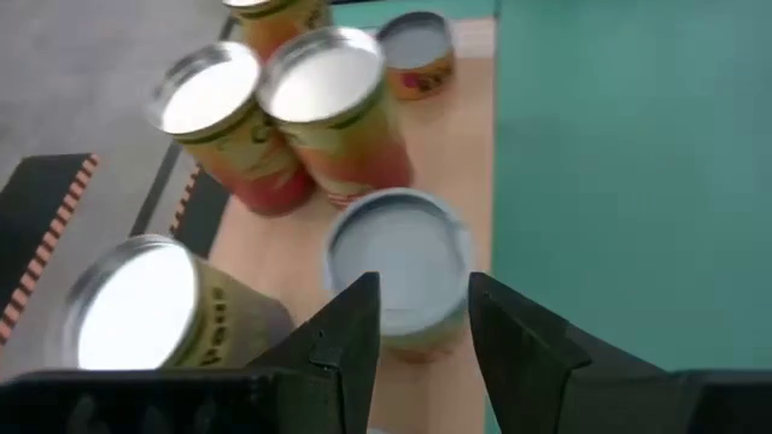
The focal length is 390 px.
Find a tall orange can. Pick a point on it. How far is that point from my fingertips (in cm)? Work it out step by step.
Where the fingertips would meet: pixel (425, 289), depth ≈ 11.0 cm
Tall orange can: pixel (326, 98), depth ≈ 19.2 cm
Forward = object depth − fingertip depth = 19.2 − 11.0 = 8.2 cm
Right of the fingertips ≈ -4.1 cm
Down from the fingertips ≈ -7.9 cm
Total distance = √(forward² + right² + down²) = √(8.2² + (-4.1)² + (-7.9)²) = 12.1 cm
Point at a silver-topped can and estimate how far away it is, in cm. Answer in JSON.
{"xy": [162, 314], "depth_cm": 15.7}
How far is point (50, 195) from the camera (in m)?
1.789
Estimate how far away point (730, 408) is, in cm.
3.6
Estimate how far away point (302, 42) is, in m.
0.216
